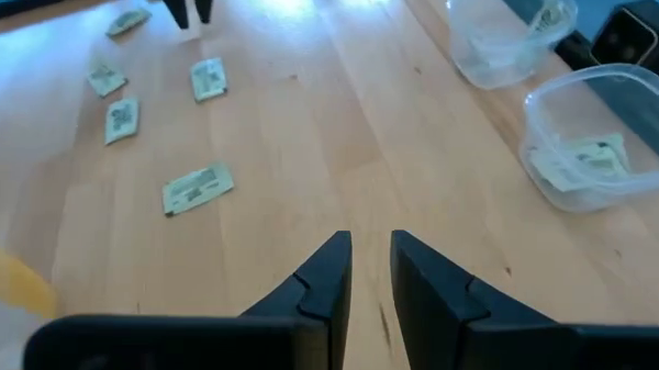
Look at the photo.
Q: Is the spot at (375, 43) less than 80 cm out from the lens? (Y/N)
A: Y.
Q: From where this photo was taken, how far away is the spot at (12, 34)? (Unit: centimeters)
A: 48.7 cm.
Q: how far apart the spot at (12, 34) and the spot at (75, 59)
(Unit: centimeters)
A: 14.7 cm.
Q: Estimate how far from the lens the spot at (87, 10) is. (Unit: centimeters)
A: 49.6 cm.
